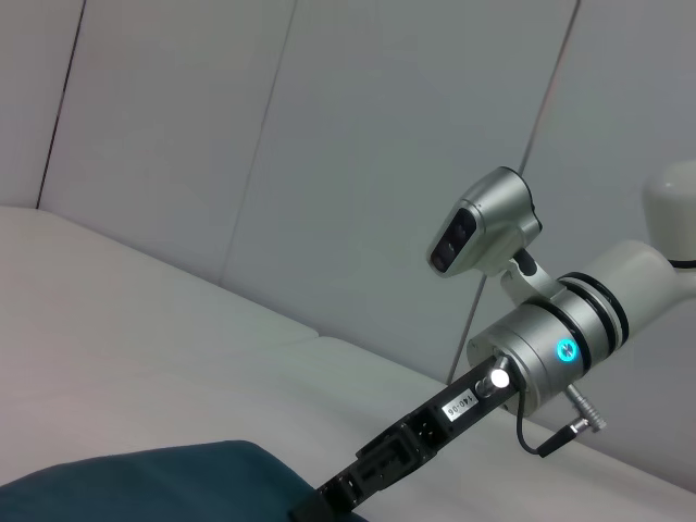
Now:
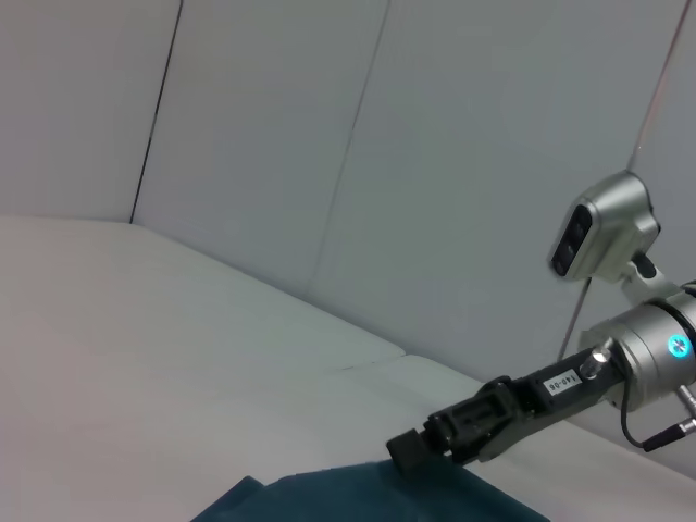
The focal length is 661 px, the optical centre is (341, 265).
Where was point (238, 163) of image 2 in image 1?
[150, 147]
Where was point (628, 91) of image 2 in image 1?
[525, 79]
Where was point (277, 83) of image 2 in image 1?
[189, 65]
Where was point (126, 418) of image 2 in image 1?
[18, 399]
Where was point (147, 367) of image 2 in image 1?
[44, 349]
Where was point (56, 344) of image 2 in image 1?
out of view
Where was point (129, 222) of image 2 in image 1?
[35, 207]
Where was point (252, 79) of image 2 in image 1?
[163, 61]
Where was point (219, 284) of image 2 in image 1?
[129, 269]
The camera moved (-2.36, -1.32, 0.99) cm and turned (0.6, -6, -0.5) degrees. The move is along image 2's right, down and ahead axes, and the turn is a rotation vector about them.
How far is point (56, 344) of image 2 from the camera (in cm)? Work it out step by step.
Match in image 1: out of view, so can't triangulate
Estimated depth ≈ 59.4 cm
